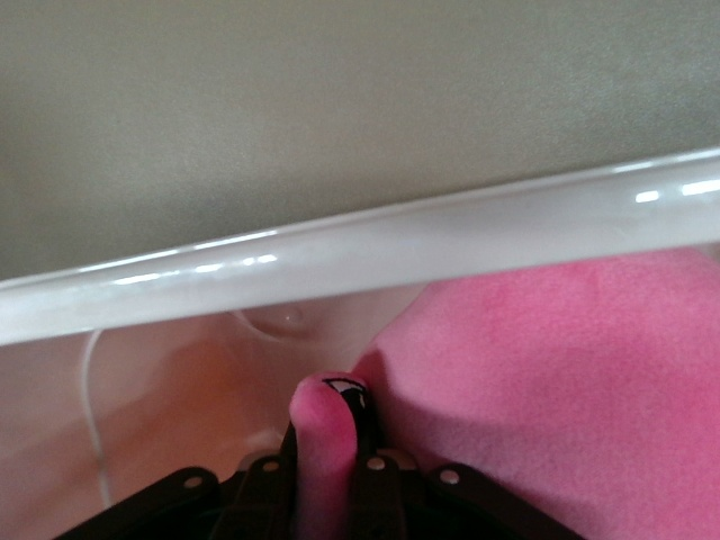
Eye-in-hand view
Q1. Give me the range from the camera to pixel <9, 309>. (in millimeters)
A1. Its depth is about 91 mm.

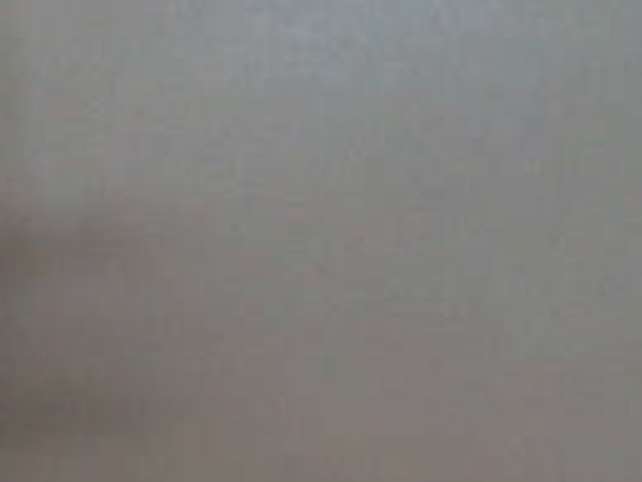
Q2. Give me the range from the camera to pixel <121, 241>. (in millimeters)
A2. Its depth is about 604 mm.

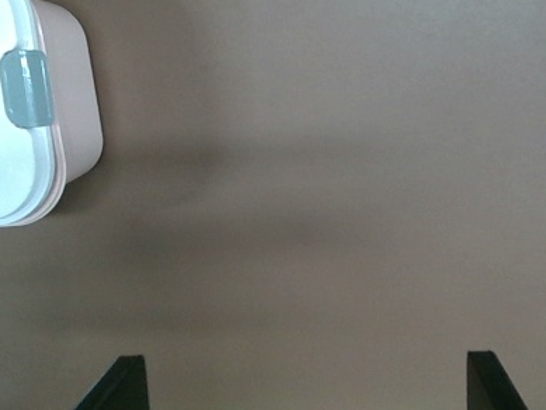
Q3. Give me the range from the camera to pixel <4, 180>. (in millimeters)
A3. Its depth is about 525 mm.

